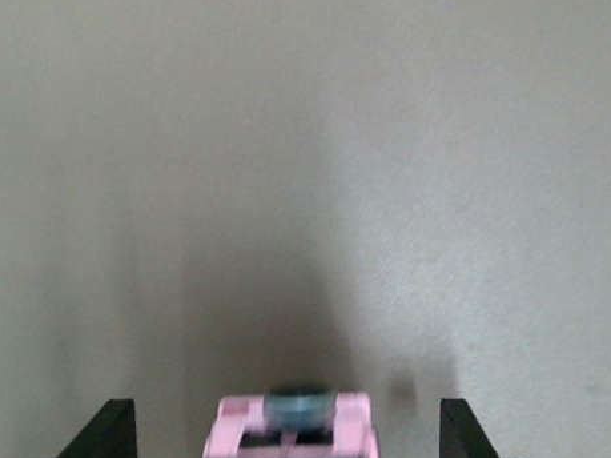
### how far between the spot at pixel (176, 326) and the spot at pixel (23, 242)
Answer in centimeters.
approx. 6.5 centimeters

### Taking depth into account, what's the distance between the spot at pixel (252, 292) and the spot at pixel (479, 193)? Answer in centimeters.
approx. 9.0 centimeters

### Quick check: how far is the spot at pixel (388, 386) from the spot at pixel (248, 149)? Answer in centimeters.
approx. 9.9 centimeters

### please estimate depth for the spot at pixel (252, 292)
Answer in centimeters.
approx. 18.7 centimeters

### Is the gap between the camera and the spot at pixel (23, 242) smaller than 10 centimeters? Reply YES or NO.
NO

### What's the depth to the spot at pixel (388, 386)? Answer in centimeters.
approx. 18.3 centimeters

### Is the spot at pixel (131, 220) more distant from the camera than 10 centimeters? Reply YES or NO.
YES

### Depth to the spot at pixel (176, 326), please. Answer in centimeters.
approx. 18.7 centimeters

